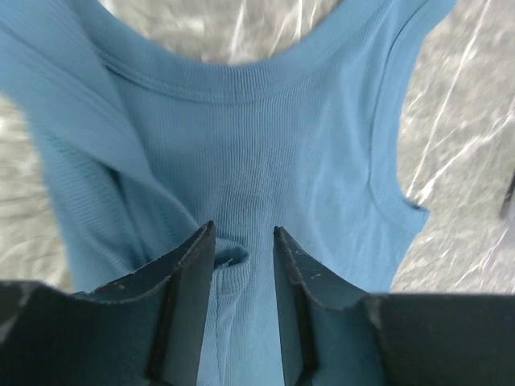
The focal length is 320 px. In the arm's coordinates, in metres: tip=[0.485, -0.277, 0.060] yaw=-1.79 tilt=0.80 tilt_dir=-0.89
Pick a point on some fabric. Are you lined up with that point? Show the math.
Fabric: pixel (159, 142)
Spot straight below the gripper: (211, 210)
Gap right in the image ≈ -0.026 m
Gap up in the image ≈ 0.040 m
Image right, in the arm's axes = (cos(yaw), sin(yaw)) = (cos(-1.79), sin(-1.79)) = (-0.217, -0.976)
Image up, in the arm's axes = (-sin(yaw), cos(yaw)) = (0.976, -0.217)
Move = gap right × image right + gap up × image up = -0.026 × (-0.217, -0.976) + 0.040 × (0.976, -0.217) = (0.045, 0.017) m
New position = tip + move = (0.485, -0.277) + (0.045, 0.017) = (0.530, -0.260) m
Length of the move = √(0.045² + 0.017²) = 0.048 m
Lined up (within 0.02 m)? 0.048 ≥ 0.02, so no
